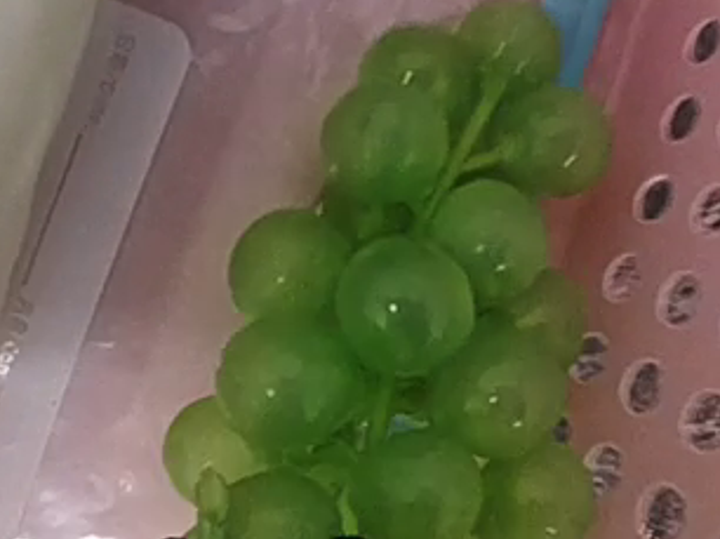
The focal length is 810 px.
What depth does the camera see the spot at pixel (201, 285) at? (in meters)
0.140
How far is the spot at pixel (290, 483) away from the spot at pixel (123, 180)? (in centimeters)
6.6
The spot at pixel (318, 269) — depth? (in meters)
0.113
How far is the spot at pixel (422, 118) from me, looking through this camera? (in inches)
4.4
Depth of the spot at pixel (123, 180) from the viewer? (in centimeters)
13.3
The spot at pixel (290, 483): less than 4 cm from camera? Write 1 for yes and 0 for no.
0
